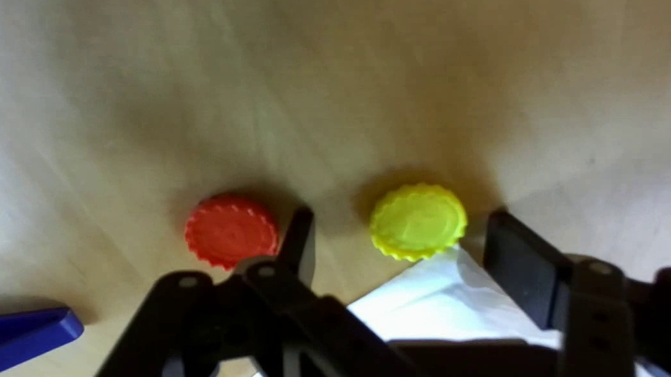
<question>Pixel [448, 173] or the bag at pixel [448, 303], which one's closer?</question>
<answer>Pretty sure it's pixel [448, 173].</answer>
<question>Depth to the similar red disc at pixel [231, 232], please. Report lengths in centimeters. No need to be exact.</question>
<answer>It's roughly 16 cm from the lens.</answer>
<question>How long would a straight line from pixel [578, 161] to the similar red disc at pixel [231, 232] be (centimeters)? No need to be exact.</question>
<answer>It comes to 11 cm.</answer>
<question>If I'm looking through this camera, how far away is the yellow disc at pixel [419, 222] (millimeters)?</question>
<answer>Close to 157 mm.</answer>
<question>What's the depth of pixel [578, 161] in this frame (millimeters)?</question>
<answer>It's roughly 150 mm from the lens.</answer>
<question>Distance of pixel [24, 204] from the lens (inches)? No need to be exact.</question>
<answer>That's 6 in.</answer>
